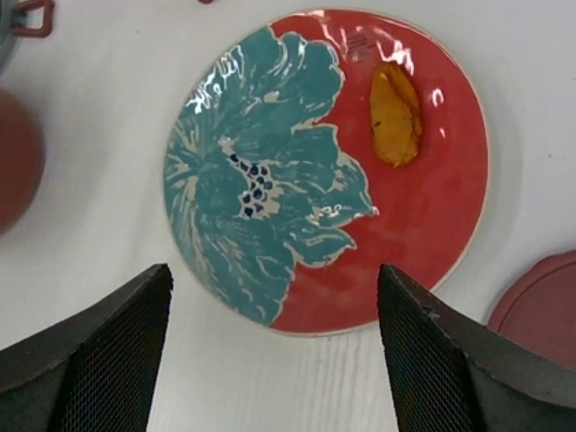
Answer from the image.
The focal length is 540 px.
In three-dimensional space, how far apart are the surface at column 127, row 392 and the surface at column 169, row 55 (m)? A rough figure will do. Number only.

0.36

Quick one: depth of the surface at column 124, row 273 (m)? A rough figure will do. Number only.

0.40

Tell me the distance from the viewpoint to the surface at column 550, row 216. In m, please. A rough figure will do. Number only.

0.32

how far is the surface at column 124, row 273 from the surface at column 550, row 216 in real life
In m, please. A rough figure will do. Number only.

0.29

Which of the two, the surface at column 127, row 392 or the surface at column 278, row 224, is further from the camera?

surface at column 278, row 224

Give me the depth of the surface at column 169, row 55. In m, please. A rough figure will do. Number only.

0.42

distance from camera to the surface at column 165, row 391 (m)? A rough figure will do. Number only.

0.37

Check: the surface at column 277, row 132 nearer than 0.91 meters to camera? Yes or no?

yes

